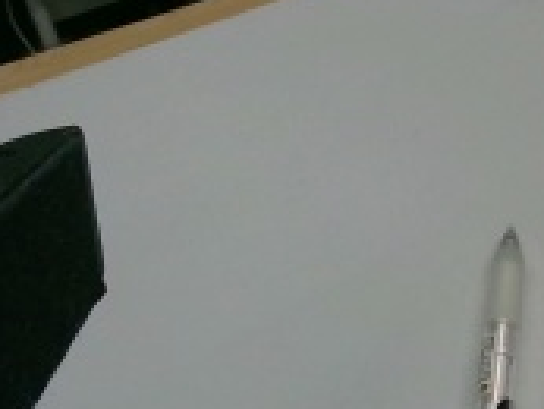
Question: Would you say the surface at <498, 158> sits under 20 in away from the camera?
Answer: yes

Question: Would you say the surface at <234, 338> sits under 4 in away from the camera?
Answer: no

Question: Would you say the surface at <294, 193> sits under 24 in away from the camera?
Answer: yes

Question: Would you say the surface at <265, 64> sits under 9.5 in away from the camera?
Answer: no

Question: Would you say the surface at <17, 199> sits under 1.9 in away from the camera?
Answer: no

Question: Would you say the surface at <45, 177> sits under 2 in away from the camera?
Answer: no

